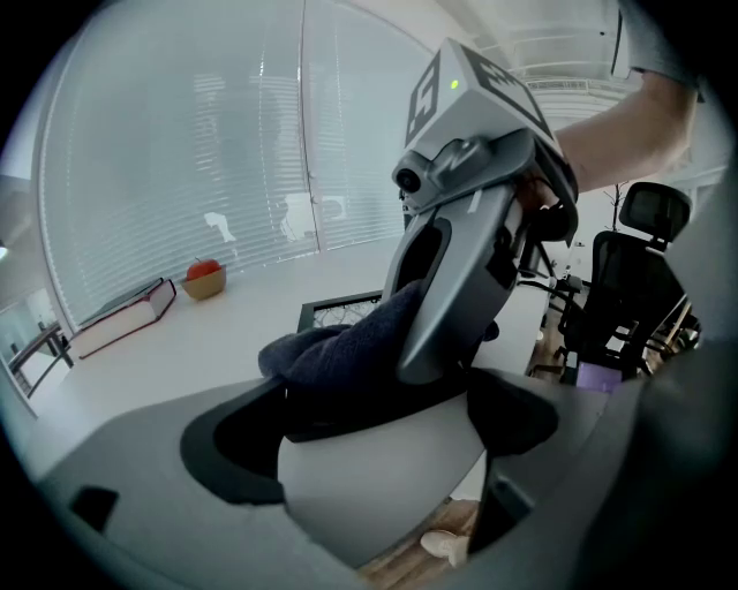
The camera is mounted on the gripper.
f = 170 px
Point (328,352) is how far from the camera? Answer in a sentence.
Point (328,352) appears at a camera distance of 0.086 m.
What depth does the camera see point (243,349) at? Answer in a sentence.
In camera coordinates, point (243,349) has a depth of 0.154 m.
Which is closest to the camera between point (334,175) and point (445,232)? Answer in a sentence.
Of point (334,175) and point (445,232), the camera is closer to point (445,232).
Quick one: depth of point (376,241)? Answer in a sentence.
From the lens, point (376,241) is about 0.731 m away.
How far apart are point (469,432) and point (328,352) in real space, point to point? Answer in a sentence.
The straight-line distance between point (469,432) and point (328,352) is 0.095 m.
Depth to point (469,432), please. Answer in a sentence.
The image puts point (469,432) at a depth of 0.077 m.
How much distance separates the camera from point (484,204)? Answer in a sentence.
From where the picture was taken, point (484,204) is about 0.079 m away.
